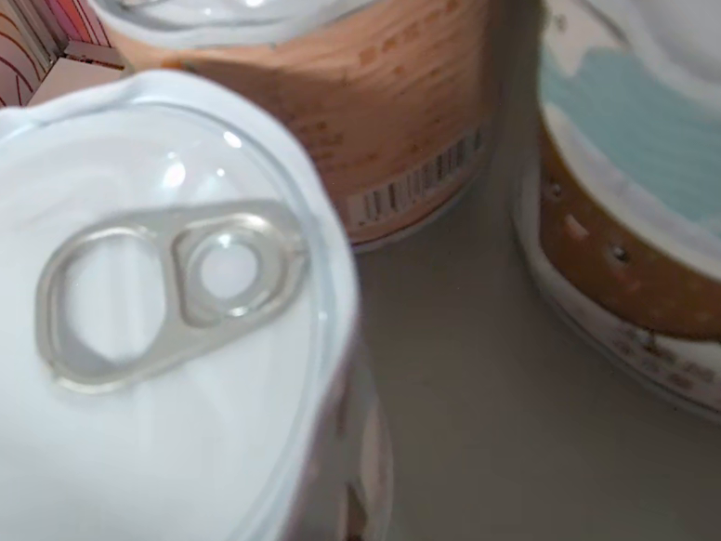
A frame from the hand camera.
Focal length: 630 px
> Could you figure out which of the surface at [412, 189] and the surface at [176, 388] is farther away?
the surface at [412, 189]
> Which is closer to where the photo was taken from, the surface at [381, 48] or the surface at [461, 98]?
the surface at [381, 48]
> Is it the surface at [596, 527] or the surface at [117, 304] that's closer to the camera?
the surface at [117, 304]
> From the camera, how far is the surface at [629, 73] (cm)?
8.2 cm
